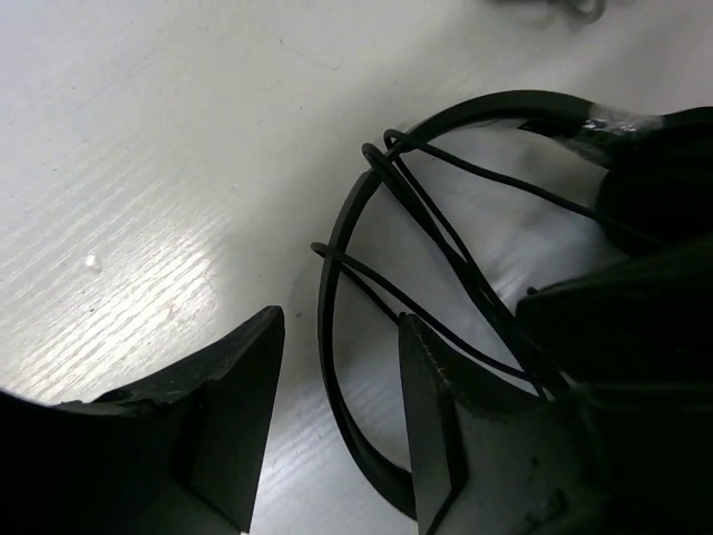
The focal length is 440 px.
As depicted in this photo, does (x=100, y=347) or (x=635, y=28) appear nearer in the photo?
(x=100, y=347)

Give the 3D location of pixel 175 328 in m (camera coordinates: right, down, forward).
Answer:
(-0.066, 0.021, 0.159)

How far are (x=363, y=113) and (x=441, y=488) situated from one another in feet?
0.426

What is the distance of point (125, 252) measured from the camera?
0.154 metres

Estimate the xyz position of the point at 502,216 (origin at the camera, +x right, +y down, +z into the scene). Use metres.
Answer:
(0.059, -0.022, 0.176)

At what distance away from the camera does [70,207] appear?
5.87 inches

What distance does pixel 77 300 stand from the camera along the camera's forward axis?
0.152 metres

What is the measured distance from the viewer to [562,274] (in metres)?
0.182

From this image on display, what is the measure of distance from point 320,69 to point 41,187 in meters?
0.104

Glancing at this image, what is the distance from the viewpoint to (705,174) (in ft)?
0.432

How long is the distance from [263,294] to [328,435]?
62mm

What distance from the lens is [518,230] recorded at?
0.581ft

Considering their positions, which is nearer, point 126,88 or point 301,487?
point 126,88

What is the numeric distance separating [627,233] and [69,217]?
8.00 inches

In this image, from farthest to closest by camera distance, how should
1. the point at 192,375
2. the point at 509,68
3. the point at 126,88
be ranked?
the point at 509,68 > the point at 126,88 > the point at 192,375

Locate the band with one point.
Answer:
[324, 290]

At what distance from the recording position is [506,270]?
0.178 meters

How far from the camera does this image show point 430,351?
101mm
